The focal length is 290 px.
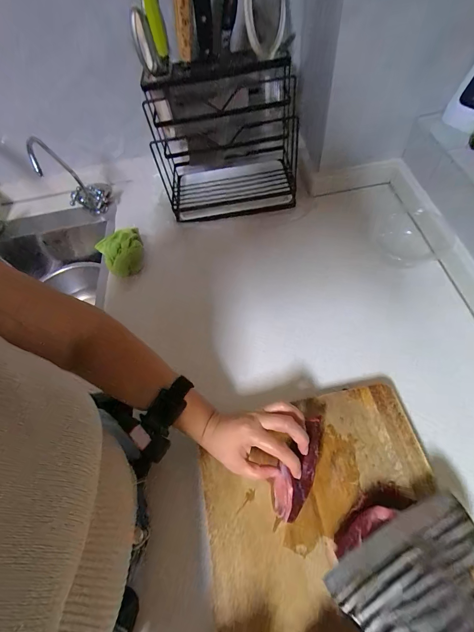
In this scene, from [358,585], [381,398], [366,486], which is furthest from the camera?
[381,398]

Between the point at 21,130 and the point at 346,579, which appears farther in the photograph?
the point at 21,130

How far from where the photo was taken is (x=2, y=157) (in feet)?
2.46

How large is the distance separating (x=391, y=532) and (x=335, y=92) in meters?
0.91

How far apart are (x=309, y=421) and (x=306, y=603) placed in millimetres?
184

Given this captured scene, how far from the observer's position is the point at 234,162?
0.72m

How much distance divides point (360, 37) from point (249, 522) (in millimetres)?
746

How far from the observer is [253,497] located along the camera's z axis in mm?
361

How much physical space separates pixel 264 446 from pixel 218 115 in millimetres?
605

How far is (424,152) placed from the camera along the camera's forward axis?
587mm

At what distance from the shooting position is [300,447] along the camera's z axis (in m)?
0.33

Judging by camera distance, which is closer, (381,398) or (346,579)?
(346,579)

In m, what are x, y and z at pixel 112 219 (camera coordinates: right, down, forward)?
(-0.329, -0.254, 0.754)

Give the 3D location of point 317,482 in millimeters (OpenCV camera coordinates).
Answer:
(102, 211, 361)

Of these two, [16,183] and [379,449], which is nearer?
[379,449]

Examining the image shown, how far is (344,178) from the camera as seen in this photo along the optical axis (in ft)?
2.19

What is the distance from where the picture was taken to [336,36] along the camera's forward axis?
0.50 meters

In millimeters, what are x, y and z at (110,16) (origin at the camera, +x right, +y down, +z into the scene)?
(-247, -586, 559)

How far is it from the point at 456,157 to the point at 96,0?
2.444 feet

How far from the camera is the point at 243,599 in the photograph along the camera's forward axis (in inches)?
12.28

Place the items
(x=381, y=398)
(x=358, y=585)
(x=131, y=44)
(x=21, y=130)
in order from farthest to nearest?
(x=21, y=130), (x=131, y=44), (x=381, y=398), (x=358, y=585)

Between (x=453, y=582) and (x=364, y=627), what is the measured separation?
0.311ft

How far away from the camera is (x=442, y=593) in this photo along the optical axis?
26.7cm
